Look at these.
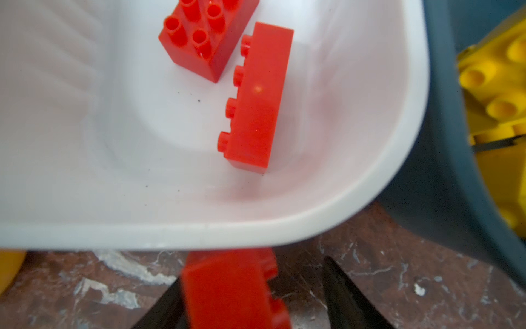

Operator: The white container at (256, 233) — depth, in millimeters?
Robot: 47 mm.
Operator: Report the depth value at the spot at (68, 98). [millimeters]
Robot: 100 mm.
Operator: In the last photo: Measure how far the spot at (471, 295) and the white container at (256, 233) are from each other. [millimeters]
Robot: 144 mm.
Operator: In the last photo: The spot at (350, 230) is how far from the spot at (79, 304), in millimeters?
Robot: 159 mm.
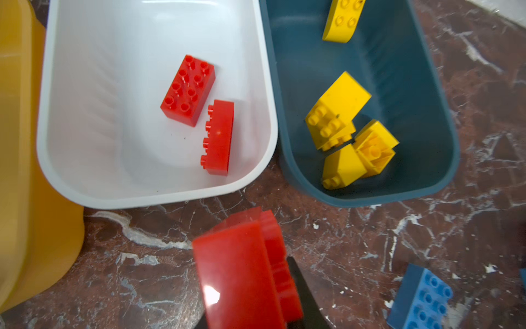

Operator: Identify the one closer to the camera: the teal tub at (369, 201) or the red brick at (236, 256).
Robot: The red brick.
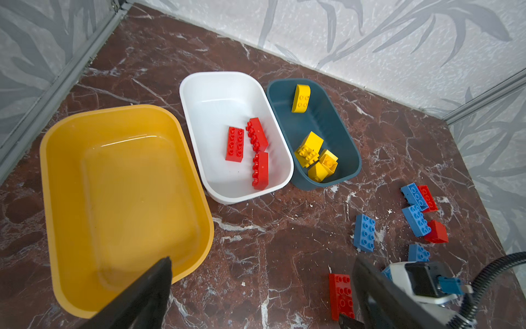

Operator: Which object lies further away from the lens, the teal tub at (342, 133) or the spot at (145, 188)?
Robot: The teal tub at (342, 133).
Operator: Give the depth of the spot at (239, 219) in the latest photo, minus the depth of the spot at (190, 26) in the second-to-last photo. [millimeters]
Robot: 106 mm.
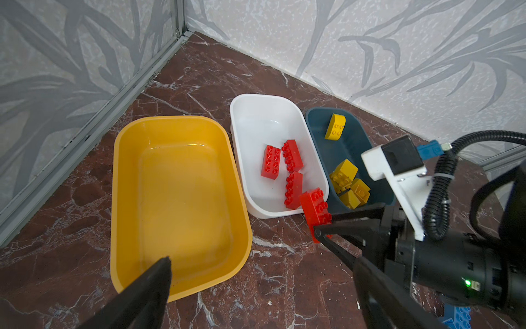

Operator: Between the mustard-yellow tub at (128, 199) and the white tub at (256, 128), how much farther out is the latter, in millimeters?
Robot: 175 mm.
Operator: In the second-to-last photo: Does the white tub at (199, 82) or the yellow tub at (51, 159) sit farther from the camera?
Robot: The white tub.
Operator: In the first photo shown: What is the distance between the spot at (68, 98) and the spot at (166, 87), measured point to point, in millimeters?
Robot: 49 mm.
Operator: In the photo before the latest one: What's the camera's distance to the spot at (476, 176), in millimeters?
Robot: 661 mm.
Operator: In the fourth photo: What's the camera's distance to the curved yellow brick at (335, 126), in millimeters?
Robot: 463 mm.
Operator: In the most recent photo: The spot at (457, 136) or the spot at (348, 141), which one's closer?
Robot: The spot at (348, 141).
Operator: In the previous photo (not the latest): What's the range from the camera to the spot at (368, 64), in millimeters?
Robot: 606 mm.
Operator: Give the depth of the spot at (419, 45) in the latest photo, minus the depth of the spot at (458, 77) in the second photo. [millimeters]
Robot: 218 mm.
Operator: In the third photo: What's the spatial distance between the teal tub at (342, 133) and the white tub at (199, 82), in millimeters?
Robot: 325 mm.
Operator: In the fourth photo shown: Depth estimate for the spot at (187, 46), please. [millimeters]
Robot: 498 mm.
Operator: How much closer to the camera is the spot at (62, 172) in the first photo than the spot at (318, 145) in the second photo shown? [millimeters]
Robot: 119 mm.
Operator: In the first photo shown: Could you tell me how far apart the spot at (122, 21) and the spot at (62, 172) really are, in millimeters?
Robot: 99 mm.
